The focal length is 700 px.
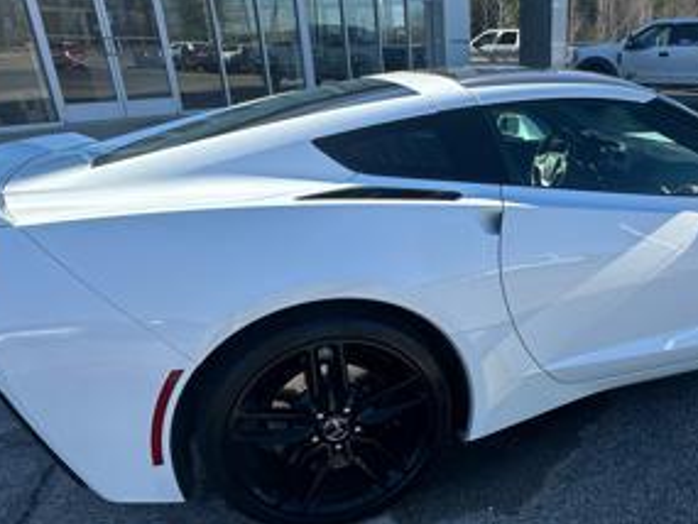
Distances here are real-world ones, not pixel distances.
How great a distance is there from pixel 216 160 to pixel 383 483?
1.21 metres

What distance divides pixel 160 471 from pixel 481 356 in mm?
1046

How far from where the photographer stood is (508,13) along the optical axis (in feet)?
166

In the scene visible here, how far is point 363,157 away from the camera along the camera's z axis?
7.94ft

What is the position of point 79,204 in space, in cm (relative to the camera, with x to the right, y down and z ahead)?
(-75, -15, 234)

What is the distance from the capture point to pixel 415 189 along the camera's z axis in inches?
92.2

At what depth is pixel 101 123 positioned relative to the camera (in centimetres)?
1182

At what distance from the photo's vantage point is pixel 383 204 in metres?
2.28

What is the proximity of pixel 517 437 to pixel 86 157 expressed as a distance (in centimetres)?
200

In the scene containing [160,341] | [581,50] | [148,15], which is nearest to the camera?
[160,341]

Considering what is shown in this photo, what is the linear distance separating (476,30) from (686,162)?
47172 millimetres

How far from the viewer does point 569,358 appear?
8.04ft

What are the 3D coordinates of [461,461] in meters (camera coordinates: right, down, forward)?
(0.45, 0.79, 2.69)

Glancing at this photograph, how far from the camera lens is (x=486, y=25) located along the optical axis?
48.9m

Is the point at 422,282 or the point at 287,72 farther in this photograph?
the point at 287,72

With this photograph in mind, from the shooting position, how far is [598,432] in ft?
8.90

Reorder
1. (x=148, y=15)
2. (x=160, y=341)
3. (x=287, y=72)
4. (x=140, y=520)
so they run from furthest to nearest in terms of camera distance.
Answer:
1. (x=287, y=72)
2. (x=148, y=15)
3. (x=140, y=520)
4. (x=160, y=341)

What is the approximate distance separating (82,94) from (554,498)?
35.9 feet

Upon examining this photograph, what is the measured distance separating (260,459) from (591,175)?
161 cm

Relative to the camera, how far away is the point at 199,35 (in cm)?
1328

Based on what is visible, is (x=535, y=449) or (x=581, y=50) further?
(x=581, y=50)

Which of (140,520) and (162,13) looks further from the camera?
(162,13)

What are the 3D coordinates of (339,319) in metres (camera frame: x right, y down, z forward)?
(-0.01, 0.18, 2.22)
